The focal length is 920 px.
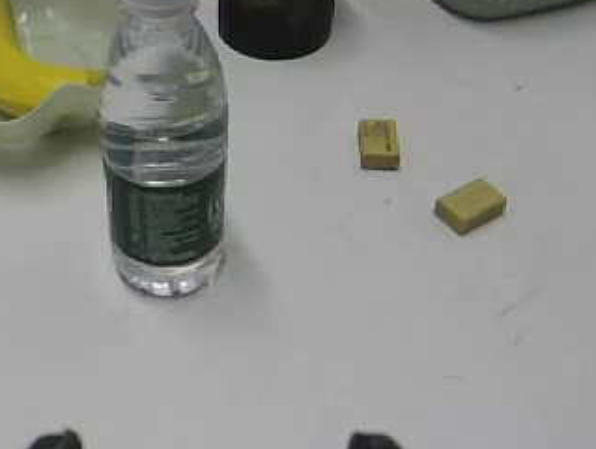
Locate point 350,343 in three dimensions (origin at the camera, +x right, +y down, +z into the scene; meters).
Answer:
(0.025, 0.057, 0.443)

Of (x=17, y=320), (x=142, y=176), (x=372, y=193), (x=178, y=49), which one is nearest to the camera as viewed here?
(x=178, y=49)

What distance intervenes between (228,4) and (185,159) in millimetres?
236

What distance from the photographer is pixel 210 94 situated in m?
0.38

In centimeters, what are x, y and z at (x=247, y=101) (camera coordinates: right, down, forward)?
(-3.1, -7.6, 57.1)

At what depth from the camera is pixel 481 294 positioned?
0.47m

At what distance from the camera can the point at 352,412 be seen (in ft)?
1.36

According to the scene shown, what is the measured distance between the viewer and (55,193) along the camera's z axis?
50.1 cm

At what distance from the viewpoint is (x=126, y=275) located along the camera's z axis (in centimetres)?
44.8

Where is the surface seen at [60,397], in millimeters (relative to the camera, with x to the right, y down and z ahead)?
(-107, 78, 406)

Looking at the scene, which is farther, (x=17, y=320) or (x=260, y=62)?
(x=260, y=62)

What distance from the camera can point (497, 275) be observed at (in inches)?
18.97

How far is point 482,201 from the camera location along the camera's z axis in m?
0.50

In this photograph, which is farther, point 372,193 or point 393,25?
point 393,25

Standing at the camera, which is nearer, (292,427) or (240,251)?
(292,427)

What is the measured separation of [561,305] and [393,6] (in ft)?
0.90

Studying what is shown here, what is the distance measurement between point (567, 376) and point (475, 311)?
0.168 ft

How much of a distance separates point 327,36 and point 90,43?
15.7cm

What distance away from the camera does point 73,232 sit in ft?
1.57

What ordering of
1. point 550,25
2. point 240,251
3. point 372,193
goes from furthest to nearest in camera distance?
point 550,25
point 372,193
point 240,251

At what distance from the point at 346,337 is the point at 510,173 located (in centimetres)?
15.8

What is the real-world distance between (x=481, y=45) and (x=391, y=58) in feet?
0.20

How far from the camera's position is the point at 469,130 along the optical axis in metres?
0.56
